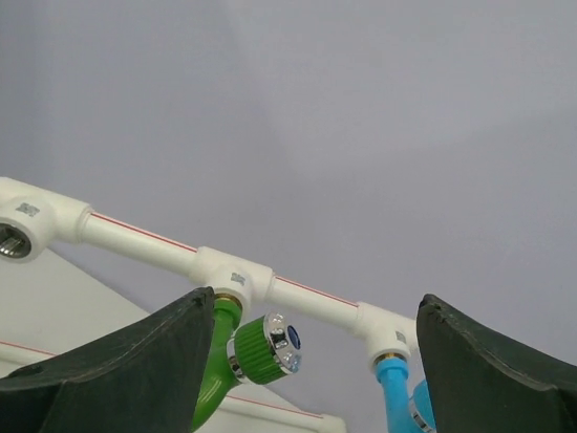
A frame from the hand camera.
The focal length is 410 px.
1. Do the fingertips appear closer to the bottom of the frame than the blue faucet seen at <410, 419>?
no
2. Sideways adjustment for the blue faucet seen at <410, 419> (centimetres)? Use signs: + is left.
-6.6
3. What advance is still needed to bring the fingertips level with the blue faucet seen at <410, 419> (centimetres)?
1.1
